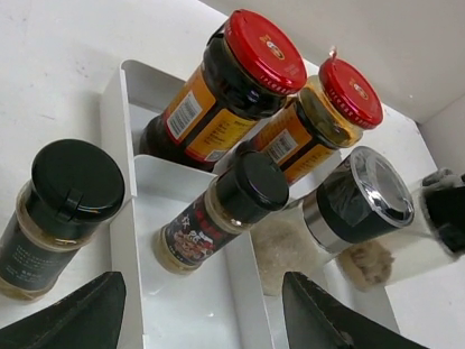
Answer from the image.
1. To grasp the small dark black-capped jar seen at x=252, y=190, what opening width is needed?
3.4 cm
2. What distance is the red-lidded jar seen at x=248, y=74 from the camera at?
That's 27.2 cm.
